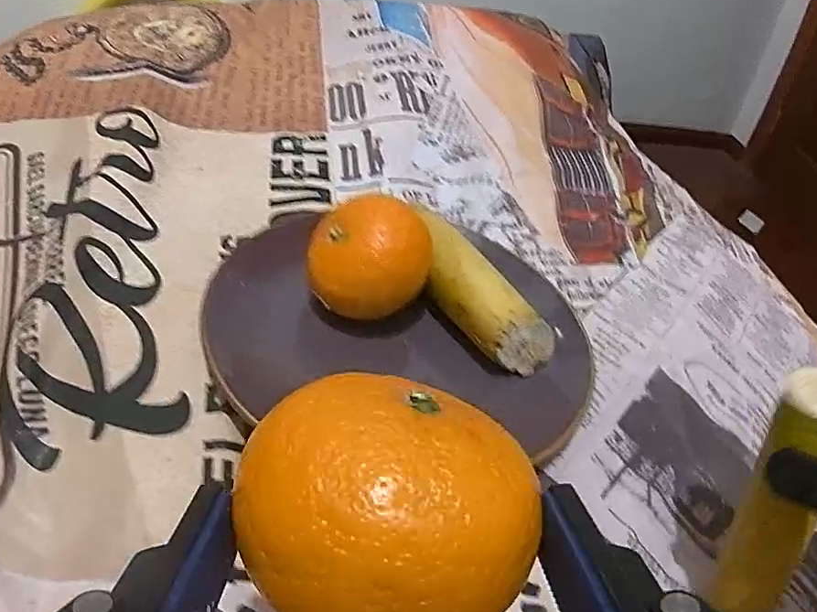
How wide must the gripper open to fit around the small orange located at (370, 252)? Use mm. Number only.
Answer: 62
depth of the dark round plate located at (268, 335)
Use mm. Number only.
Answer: 263
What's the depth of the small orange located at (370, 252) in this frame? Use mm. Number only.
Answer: 257
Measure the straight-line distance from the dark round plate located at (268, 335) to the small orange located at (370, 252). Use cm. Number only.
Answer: 6
